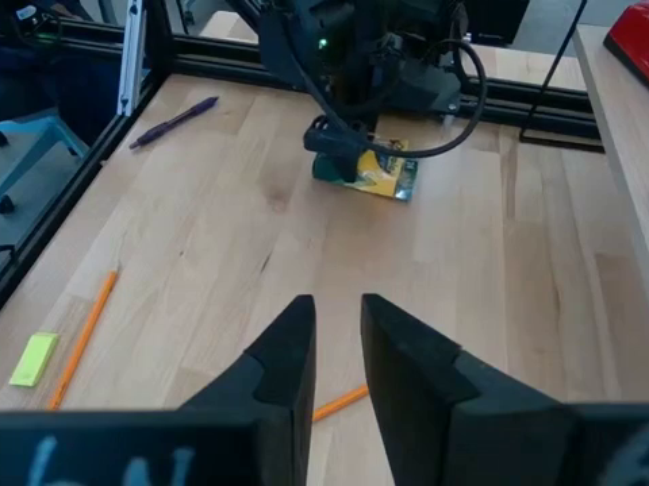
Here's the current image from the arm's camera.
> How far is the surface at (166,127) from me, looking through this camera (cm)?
55.9 cm.
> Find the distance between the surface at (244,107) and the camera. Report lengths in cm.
60.1 cm.
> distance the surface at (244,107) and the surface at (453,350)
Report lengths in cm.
58.0 cm.
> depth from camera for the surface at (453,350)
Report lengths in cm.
7.6 cm.
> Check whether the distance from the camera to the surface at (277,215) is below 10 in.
No.
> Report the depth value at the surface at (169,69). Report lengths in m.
0.639 m.
